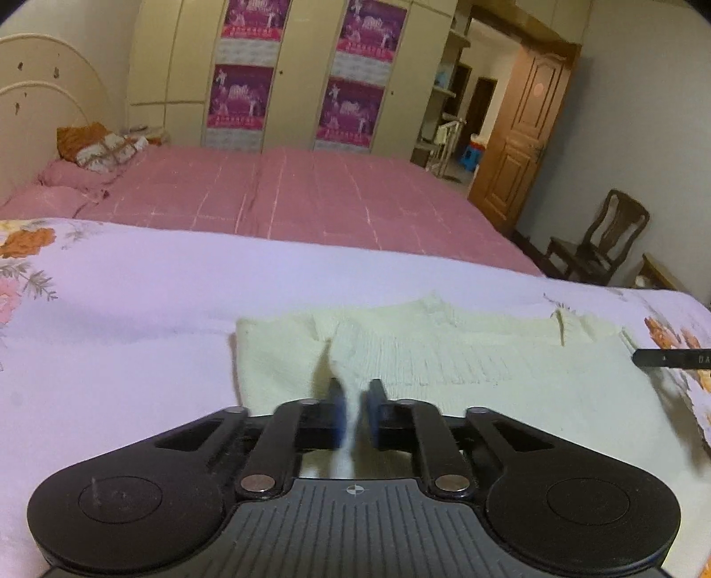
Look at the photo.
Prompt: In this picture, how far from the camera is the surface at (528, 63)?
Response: approximately 219.8 centimetres

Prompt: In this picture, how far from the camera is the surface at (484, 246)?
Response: approximately 112.6 centimetres

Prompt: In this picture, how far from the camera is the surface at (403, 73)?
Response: approximately 185.9 centimetres

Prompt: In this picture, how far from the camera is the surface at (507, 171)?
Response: approximately 276.2 centimetres

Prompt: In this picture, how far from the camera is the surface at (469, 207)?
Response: approximately 145.2 centimetres

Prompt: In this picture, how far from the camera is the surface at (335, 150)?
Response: approximately 216.6 centimetres

